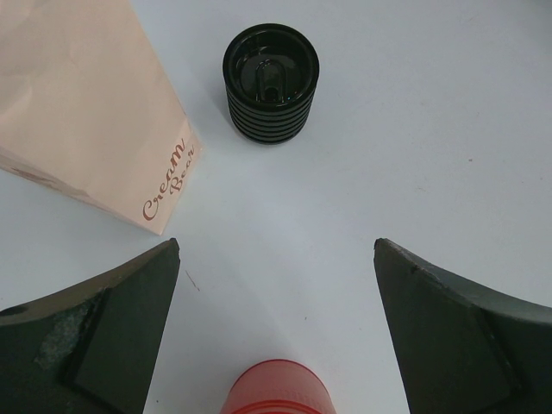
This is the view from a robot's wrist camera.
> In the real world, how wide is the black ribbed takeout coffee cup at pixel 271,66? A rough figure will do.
85 mm
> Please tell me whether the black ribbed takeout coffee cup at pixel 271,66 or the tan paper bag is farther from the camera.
the black ribbed takeout coffee cup
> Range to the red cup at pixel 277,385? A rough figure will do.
236 mm
